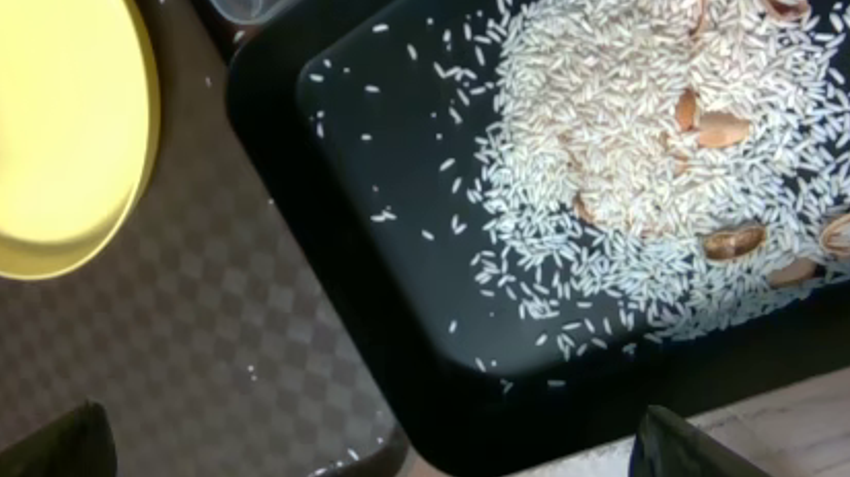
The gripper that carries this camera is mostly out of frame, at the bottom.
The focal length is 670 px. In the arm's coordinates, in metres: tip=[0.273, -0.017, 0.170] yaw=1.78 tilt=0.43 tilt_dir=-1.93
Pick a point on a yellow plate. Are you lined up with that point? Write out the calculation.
Yellow plate: pixel (11, 60)
Going straight down, the gripper lands at: (533, 222)
Error right in the image ≈ -0.261 m
Error up in the image ≈ 0.064 m
Image right, in the arm's axes = (cos(yaw), sin(yaw)) = (cos(1.78), sin(1.78)) = (-0.208, 0.978)
Image up, in the arm's axes = (-sin(yaw), cos(yaw)) = (-0.978, -0.208)
Move = error right × image right + error up × image up = -0.261 × (-0.208, 0.978) + 0.064 × (-0.978, -0.208) = (-0.008, -0.269) m
Goal = tip + move = (0.273, -0.017) + (-0.008, -0.269) = (0.265, -0.286) m
Length of the move = √((-0.008)² + (-0.269)²) = 0.269 m
Lined up (within 0.02 m)? 0.269 ≥ 0.02, so no
